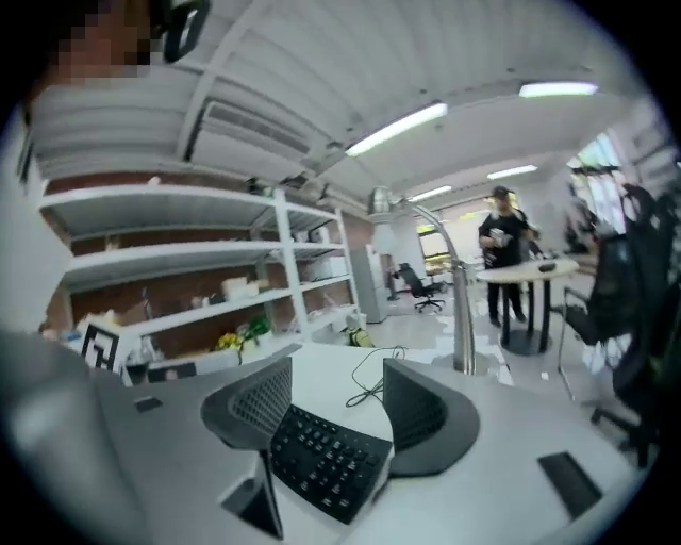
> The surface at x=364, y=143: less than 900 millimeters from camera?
No.
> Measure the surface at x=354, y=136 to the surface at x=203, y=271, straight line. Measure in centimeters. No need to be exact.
259 centimeters.
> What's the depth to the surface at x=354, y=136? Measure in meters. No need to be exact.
1.87 meters.
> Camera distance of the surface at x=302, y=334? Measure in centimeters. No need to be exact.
142 centimeters.
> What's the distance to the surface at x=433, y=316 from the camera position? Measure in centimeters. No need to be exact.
260 centimeters.
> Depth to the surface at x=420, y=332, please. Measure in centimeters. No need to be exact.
219 centimeters.
